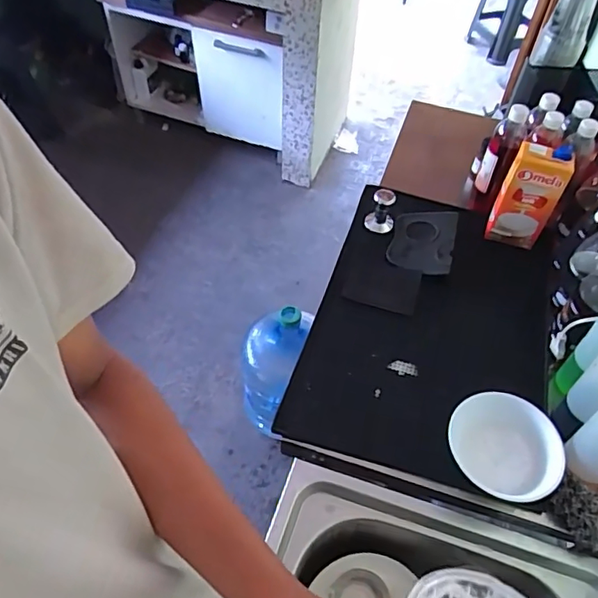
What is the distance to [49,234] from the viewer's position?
0.319 meters

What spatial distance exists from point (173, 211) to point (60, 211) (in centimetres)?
194.0

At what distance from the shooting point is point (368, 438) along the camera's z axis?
2.551 ft

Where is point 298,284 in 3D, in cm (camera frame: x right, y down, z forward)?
(0.4, -5.4, 205.7)

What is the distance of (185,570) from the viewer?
411mm

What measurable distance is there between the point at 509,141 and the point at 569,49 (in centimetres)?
26.3

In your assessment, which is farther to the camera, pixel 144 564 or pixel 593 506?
pixel 593 506

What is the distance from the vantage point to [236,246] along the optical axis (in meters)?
2.076

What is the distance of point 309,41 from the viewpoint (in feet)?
6.485

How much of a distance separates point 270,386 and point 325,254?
0.955m

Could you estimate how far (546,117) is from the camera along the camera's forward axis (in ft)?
3.079

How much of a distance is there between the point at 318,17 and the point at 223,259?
96.7 cm

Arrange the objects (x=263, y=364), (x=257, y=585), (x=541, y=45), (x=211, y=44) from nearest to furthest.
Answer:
(x=257, y=585) → (x=541, y=45) → (x=263, y=364) → (x=211, y=44)

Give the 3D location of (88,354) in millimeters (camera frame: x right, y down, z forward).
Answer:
(-168, 45, 430)

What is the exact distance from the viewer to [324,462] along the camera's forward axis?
0.765 meters

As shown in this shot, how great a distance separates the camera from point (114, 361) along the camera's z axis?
17.17 inches

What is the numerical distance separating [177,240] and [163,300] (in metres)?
0.261

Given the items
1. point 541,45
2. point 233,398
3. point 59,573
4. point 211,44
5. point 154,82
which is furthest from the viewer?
point 154,82

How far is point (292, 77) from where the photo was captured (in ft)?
6.821

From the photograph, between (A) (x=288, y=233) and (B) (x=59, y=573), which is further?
(A) (x=288, y=233)

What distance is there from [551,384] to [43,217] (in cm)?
82.8

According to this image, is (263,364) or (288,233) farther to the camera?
(288,233)

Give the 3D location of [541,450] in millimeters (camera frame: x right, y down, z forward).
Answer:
(349, 219, 724)
